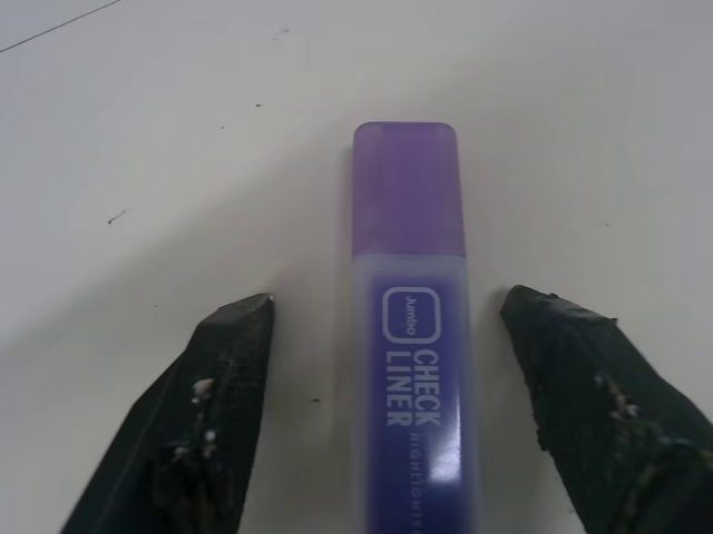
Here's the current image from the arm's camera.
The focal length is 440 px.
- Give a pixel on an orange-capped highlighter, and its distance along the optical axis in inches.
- This image doesn't seem to have an orange-capped highlighter in it.
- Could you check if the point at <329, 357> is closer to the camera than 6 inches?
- yes
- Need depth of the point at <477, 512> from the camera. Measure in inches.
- 3.3 inches
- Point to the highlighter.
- <407, 223>
